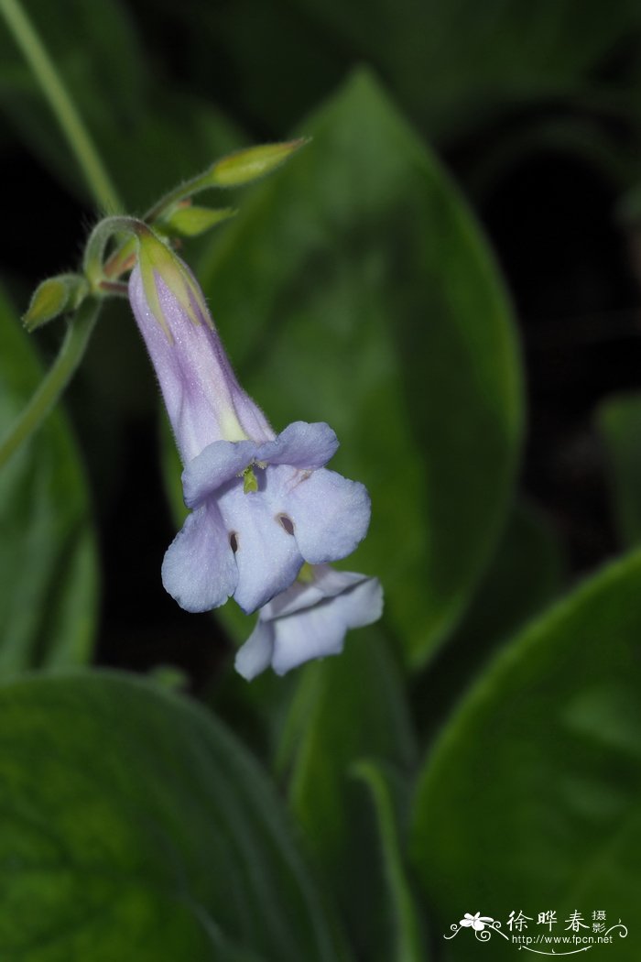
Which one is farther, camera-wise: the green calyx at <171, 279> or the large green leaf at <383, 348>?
the large green leaf
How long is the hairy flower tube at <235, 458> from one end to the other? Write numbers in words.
three centimetres
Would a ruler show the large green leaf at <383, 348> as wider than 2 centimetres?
yep
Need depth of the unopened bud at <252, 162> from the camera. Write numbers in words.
sixteen centimetres
